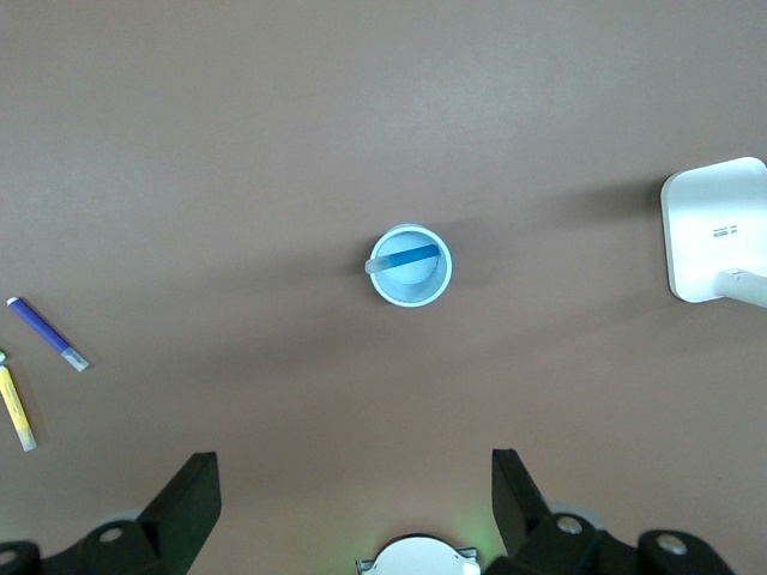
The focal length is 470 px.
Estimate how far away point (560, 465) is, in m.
0.669
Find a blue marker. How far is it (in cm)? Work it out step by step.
Pixel: (17, 304)
Endpoints: (11, 299), (85, 368)
Size in the image = √((85 - 11)² + (368 - 299)²) = 101 px
Real size ≈ 13.2 cm
Depth = focal length × real size / size in the image = 470 × 13.2 / 101 = 61.4 cm
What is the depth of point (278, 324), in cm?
62.8
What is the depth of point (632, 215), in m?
0.580
